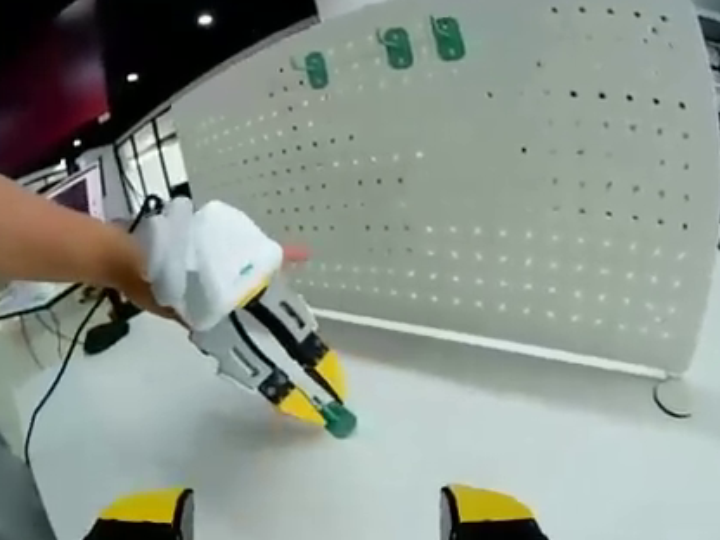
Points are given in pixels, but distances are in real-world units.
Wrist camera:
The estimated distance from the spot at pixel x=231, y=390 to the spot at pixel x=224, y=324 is sixteen centimetres.
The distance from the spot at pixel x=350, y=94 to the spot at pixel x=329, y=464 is thirty-six centimetres.
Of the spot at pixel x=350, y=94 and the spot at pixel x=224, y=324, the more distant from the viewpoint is the spot at pixel x=350, y=94.
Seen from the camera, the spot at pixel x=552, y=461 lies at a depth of twenty-two centimetres.
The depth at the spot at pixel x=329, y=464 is twenty-five centimetres.
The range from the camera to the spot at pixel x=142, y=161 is four hundred eighty-one centimetres.
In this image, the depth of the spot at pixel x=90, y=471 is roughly twenty-five centimetres.
